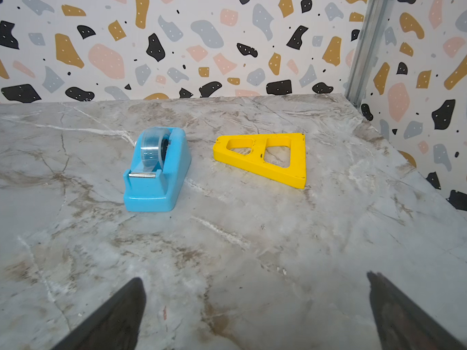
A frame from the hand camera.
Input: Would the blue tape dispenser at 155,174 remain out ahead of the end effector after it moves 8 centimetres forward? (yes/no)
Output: yes
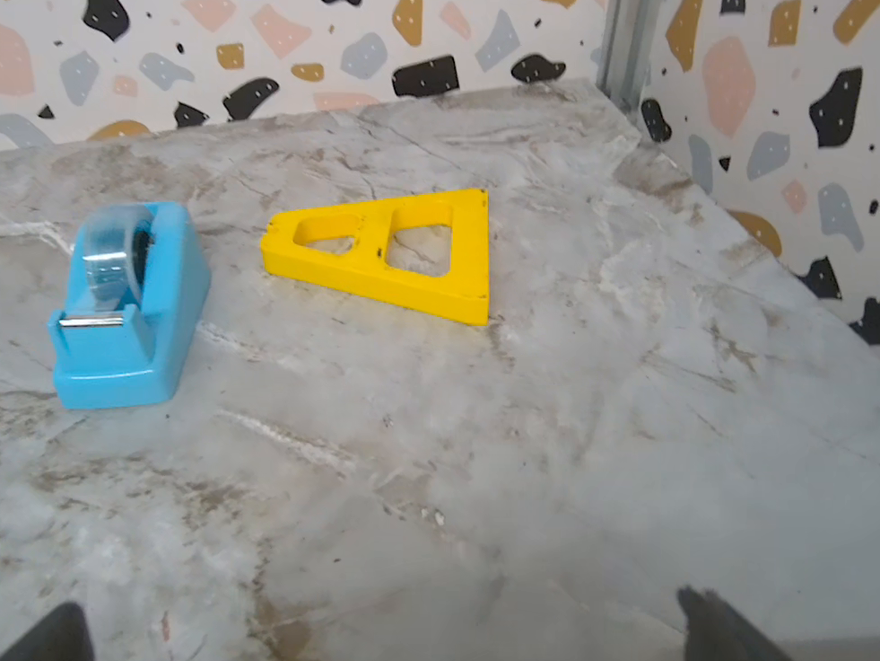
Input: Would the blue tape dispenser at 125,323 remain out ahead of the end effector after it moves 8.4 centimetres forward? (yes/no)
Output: yes
